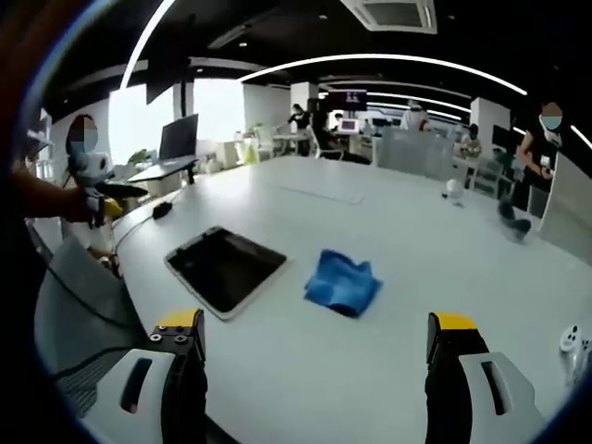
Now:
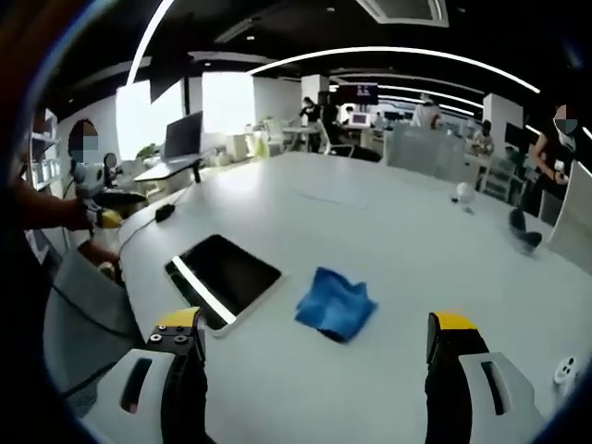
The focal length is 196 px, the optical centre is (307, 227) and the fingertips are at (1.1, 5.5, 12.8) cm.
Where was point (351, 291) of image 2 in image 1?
[356, 269]
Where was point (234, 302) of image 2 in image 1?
[239, 286]
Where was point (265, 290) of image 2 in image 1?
[270, 275]
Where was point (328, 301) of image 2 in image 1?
[335, 279]
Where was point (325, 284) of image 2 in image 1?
[330, 264]
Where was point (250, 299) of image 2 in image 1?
[256, 283]
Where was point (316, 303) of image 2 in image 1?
[323, 283]
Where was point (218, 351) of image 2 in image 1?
[224, 335]
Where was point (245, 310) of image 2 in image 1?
[251, 294]
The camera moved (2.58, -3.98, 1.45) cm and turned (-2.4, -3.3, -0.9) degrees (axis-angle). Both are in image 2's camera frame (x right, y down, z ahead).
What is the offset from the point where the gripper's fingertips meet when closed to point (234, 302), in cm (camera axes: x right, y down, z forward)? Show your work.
Match in image 1: (239, 286)
Lens distortion: too large to triangulate
Estimated depth ≈ 27.5 cm
Right of the camera ≈ -11.5 cm
Down from the camera ≈ 11.7 cm
Offset = (right, down, depth) - fingertips = (-11.5, 11.7, 27.5) - (1.1, 5.5, 12.8) = (-12.6, 6.2, 14.7) cm
If I closed now, would that point be between the fingertips? no
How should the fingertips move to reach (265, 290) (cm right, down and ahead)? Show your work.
Match in image 1: (270, 275)
Lens distortion: too large to triangulate
Estimated depth ≈ 29.7 cm
Right of the camera ≈ -6.9 cm
Down from the camera ≈ 10.2 cm
Offset = (right, down, depth) - fingertips = (-6.9, 10.2, 29.7) - (1.1, 5.5, 12.8) = (-8.0, 4.7, 16.9) cm
If I closed now, would that point be between the fingertips? no
